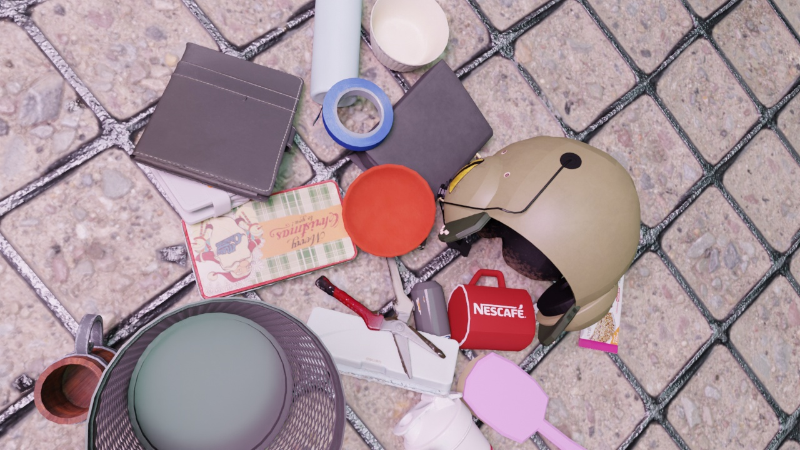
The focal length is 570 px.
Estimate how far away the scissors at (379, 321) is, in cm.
74.7
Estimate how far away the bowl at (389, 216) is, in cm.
75.2
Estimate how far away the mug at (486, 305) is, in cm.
79.9
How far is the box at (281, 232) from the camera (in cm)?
74.1
